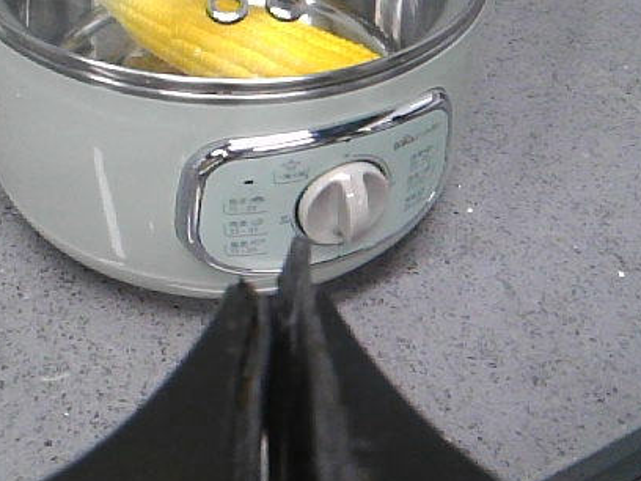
Distance of pixel (252,480) from the lens? (Unit: millimetres) A rough figure will do. Measured from the camera, pixel (252,480) is 78 millimeters away.
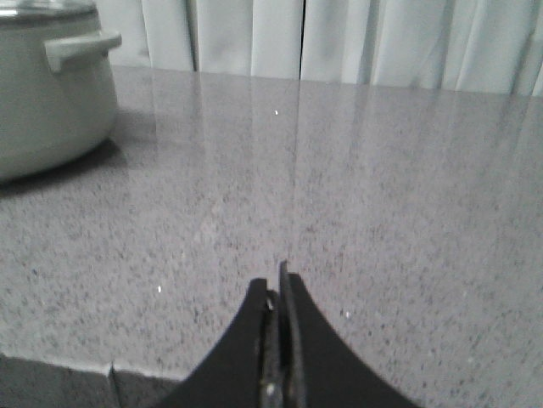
Distance of pixel (381,182) from the lens? (Unit: millimetres) A rough figure will do. Measured from the camera, pixel (381,182) is 401 millimeters away.
